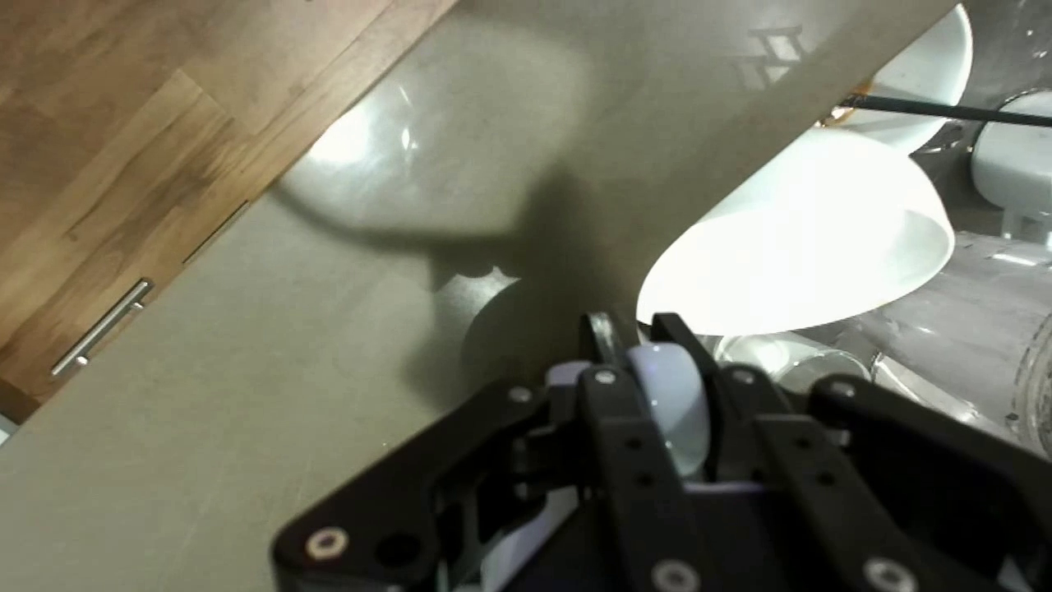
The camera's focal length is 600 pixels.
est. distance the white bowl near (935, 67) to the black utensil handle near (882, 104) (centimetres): 5.2
